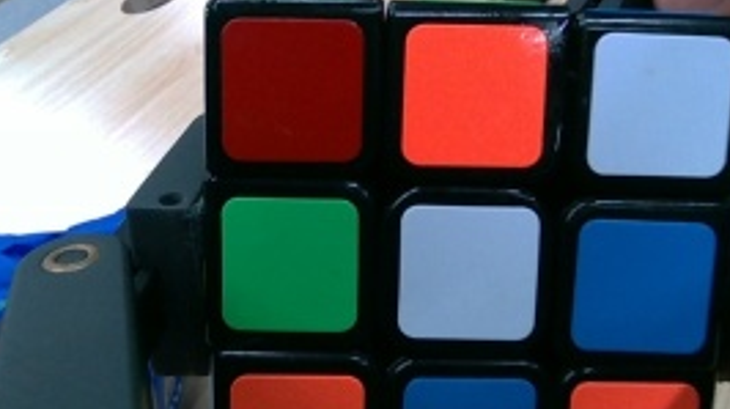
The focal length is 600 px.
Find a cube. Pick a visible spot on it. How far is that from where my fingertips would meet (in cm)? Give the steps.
Where the fingertips would meet: pixel (426, 168), depth ≈ 11.2 cm
Cube: pixel (470, 248), depth ≈ 7.0 cm
Ahead = object depth − fingertip depth = 7.0 − 11.2 = -4.2 cm
Right of the fingertips ≈ 0.1 cm
Down from the fingertips ≈ 0.7 cm
Straight-line distance = √(ahead² + right² + down²) = √((-4.2)² + 0.1² + 0.7²) = 4.3 cm
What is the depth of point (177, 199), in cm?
7.5
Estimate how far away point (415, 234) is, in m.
0.07
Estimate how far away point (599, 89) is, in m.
0.07
